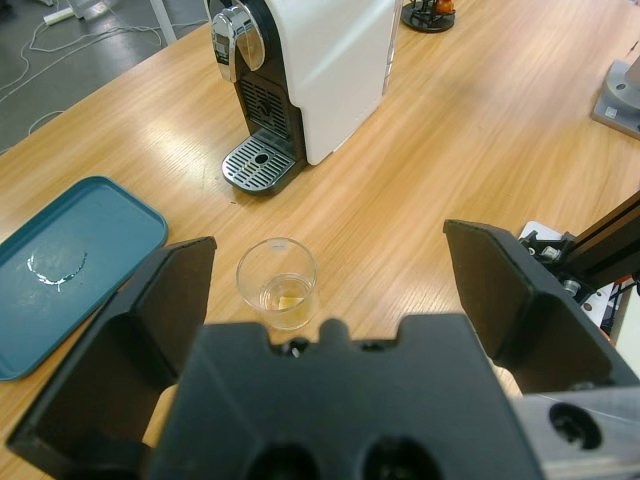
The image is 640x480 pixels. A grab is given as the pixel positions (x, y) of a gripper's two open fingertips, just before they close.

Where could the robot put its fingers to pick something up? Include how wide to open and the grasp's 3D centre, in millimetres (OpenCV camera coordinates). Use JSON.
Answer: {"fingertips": [[236, 301], [263, 289]], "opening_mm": 32, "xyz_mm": [-84, 40, 327]}

